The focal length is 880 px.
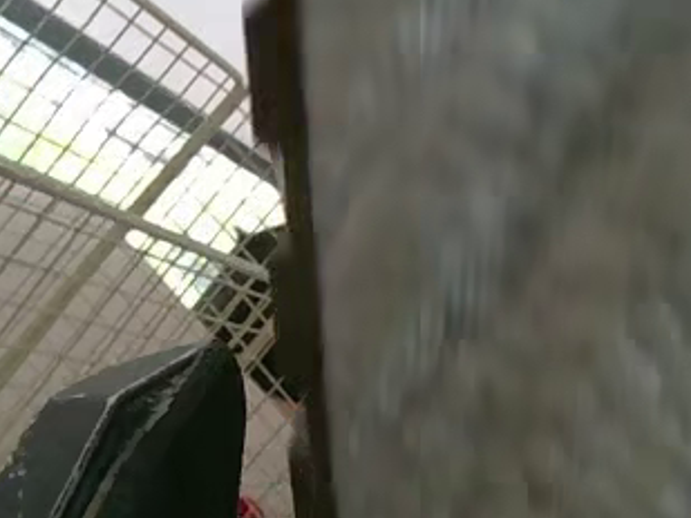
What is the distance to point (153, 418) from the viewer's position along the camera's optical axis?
0.078 meters

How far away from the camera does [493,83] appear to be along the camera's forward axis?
0.067m

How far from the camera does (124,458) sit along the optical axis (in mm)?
72

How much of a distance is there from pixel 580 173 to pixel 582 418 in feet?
0.061

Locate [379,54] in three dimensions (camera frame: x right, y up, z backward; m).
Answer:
(0.003, 0.016, -0.070)

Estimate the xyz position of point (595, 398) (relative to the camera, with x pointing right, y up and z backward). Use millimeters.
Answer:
(19, -10, -65)

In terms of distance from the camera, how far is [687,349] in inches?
2.50

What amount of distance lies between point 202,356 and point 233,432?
11mm

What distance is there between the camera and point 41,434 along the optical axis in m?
0.074

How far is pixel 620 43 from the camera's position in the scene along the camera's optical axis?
6.5 cm

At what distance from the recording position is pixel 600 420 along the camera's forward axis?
6.5cm

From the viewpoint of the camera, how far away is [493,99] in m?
0.067

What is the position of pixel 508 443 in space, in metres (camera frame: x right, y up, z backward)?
(0.013, -0.014, -0.068)

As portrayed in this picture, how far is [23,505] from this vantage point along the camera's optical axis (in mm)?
66

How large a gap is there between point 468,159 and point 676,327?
0.020m

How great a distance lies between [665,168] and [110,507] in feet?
0.159
